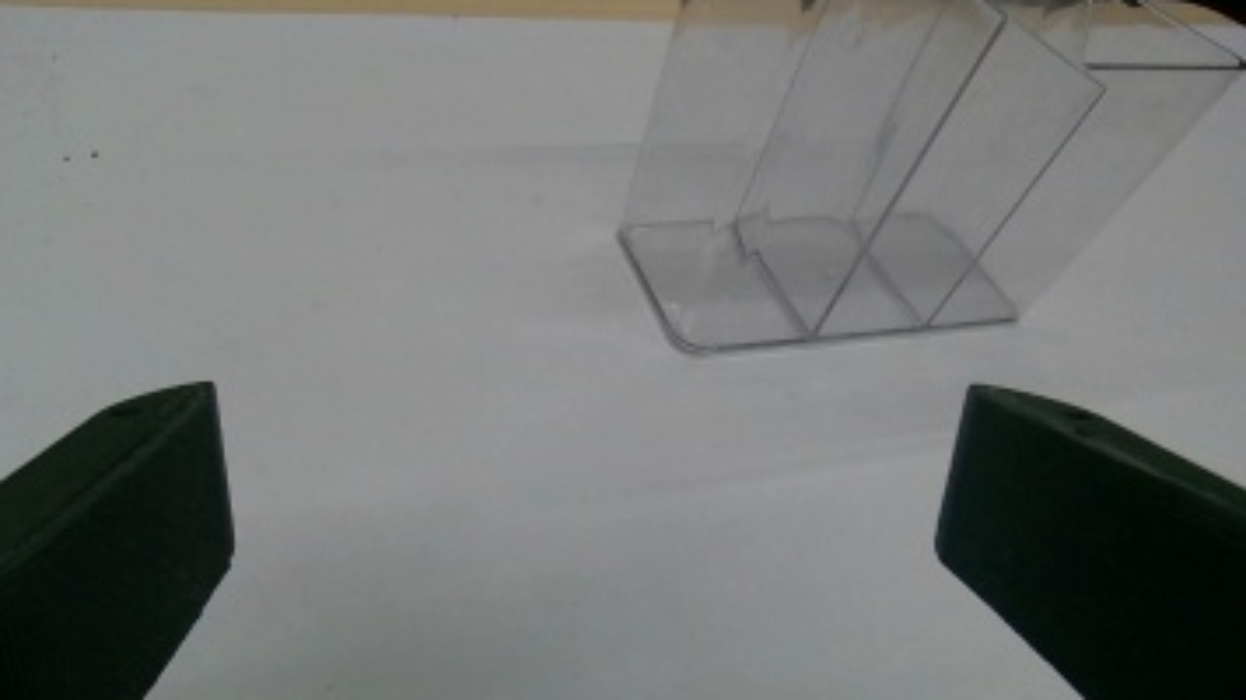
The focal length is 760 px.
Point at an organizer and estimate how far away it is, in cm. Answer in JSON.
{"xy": [904, 141], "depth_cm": 18.6}
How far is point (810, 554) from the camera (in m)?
0.180
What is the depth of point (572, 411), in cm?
19.8
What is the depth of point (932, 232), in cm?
21.1
